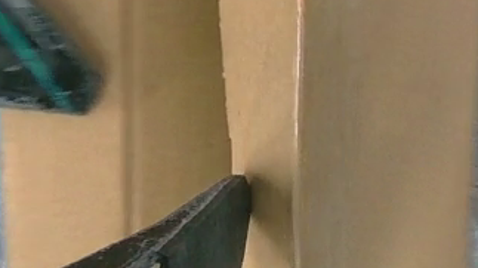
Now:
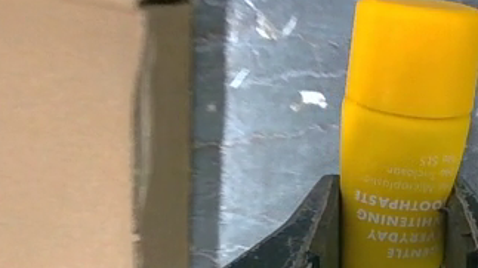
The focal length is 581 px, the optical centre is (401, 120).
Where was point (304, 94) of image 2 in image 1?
out of view
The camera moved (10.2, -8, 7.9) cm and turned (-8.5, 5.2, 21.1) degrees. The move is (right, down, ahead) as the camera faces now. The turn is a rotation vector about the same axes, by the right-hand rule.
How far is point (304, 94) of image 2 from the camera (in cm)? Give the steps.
Same point in image 1: out of view, so can't triangulate
Estimated depth ≈ 17.8 cm
